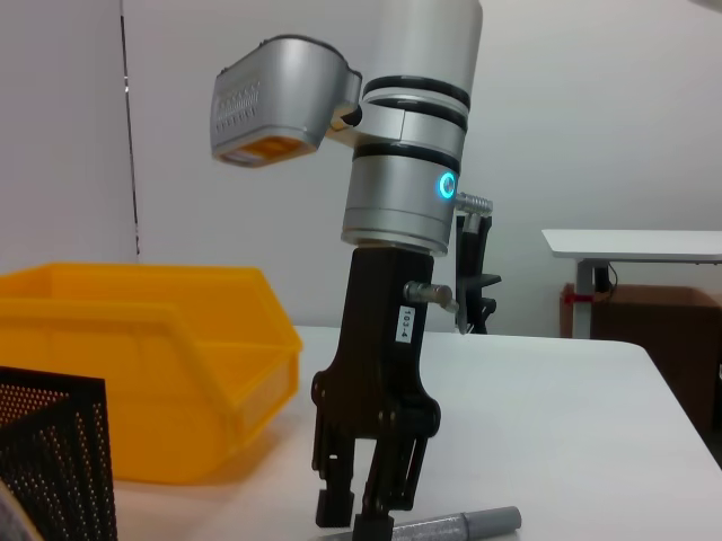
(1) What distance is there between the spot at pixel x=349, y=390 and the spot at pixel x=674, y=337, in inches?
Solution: 84.9 inches.
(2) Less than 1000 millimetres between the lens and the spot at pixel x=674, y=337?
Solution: No.
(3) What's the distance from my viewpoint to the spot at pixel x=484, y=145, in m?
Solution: 2.727 metres.
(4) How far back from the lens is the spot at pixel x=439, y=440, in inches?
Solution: 20.0 inches.
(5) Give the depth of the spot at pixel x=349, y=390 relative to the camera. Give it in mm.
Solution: 342 millimetres.
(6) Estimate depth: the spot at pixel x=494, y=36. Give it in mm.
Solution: 2642 millimetres.
